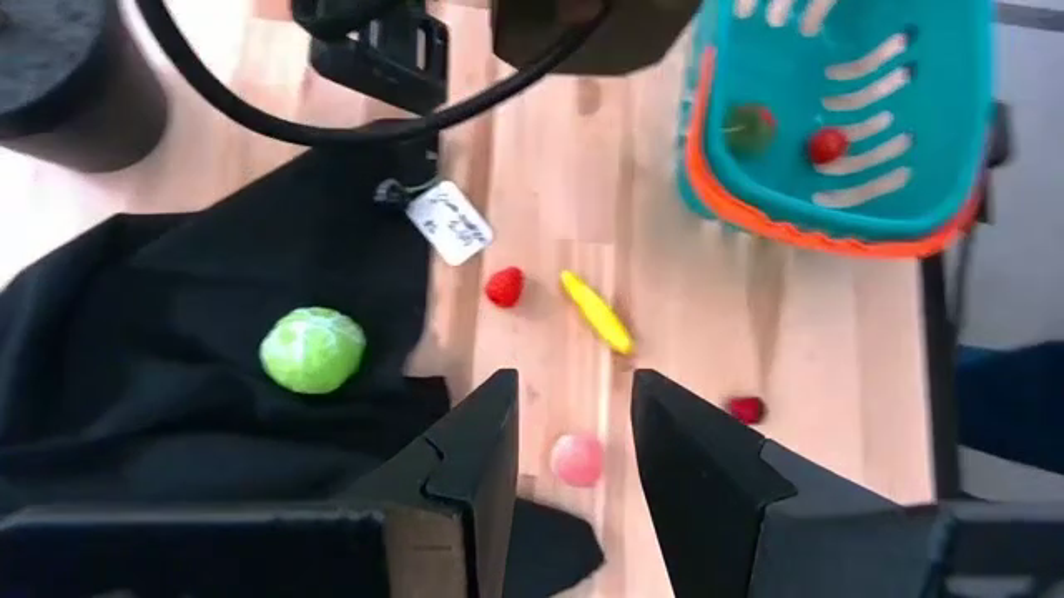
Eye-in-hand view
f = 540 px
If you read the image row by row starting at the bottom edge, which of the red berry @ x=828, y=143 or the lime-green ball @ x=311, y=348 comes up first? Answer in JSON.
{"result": "the lime-green ball"}

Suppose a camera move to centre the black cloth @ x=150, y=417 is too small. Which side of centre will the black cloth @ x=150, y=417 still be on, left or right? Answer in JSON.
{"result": "left"}

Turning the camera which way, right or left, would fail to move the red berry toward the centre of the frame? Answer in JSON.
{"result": "left"}

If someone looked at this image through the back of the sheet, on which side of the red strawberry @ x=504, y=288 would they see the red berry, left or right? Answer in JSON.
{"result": "left"}

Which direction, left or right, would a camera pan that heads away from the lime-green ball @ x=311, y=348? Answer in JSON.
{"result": "right"}

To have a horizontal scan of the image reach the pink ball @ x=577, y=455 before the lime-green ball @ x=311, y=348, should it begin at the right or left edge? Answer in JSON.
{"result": "right"}

